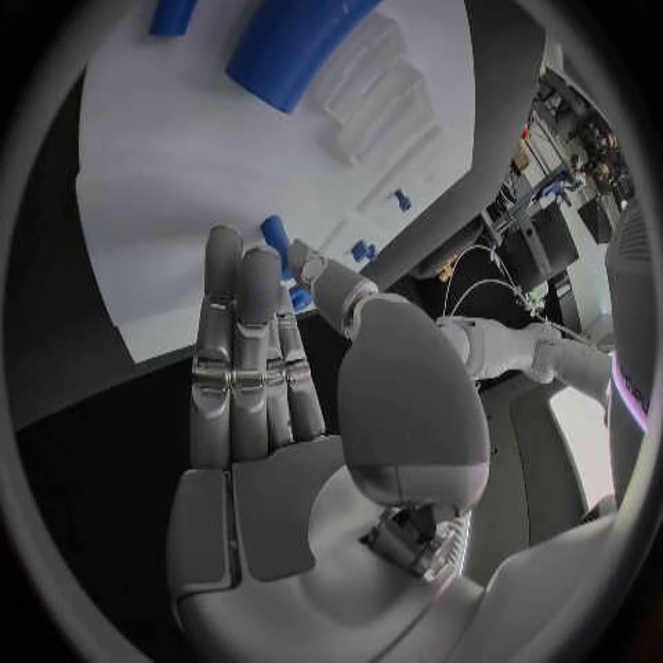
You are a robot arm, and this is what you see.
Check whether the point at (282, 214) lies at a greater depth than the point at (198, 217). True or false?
True

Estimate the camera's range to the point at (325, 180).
130 mm

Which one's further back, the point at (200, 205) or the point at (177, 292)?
The point at (177, 292)

